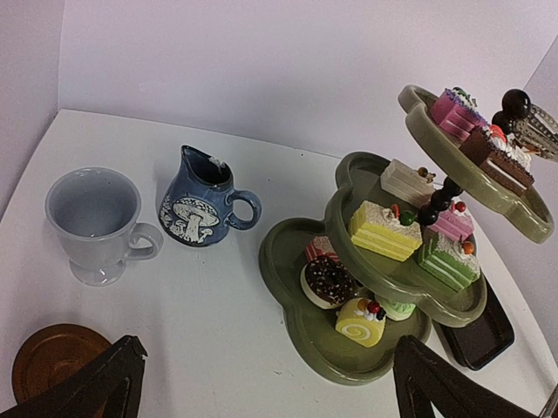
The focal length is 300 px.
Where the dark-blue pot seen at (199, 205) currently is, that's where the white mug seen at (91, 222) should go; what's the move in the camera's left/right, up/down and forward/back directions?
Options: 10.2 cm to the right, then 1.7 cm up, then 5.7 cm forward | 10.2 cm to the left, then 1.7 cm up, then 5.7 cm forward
10.2 cm to the right, then 1.7 cm up, then 5.7 cm forward

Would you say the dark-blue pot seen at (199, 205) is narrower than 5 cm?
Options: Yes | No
No

